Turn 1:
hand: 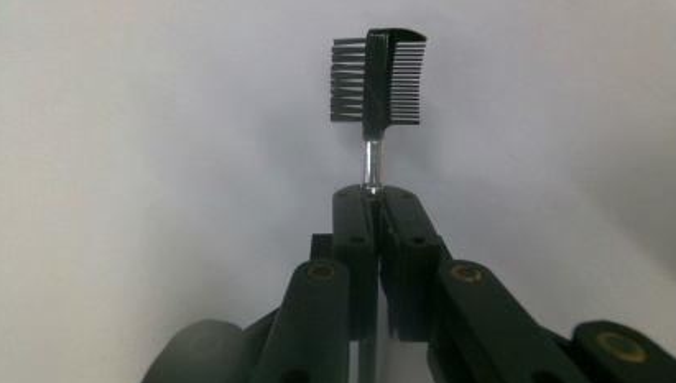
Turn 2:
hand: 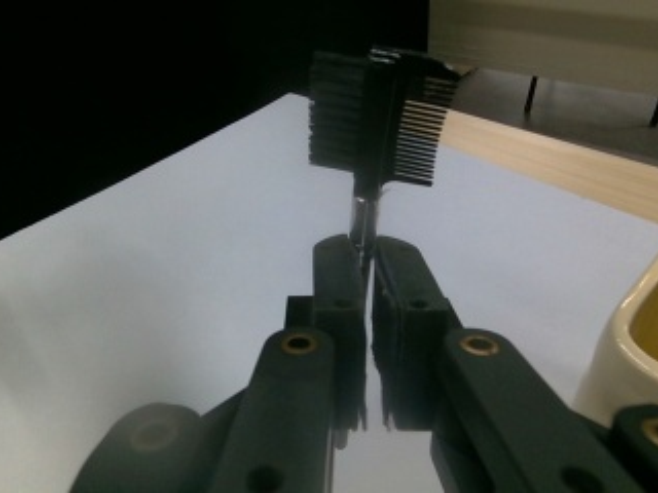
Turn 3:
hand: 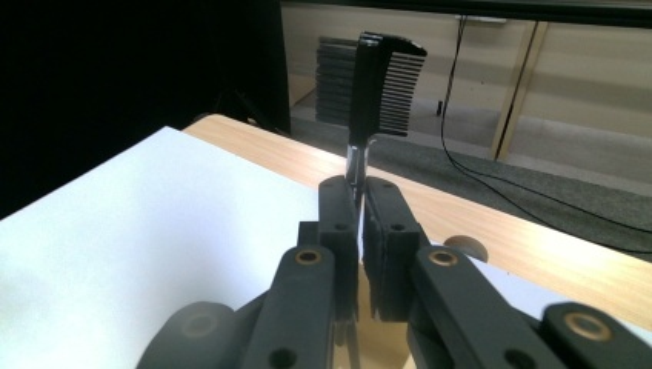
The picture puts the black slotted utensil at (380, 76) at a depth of 3.2 inches.
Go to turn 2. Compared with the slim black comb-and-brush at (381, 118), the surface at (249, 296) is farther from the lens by 9.8 inches.
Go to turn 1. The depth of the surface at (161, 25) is 5.2 inches.
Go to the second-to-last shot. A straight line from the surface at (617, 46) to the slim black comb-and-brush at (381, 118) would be 58.4 inches long.
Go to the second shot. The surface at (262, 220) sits 15.7 inches from the camera.
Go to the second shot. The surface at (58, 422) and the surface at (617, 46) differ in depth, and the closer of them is the surface at (58, 422).
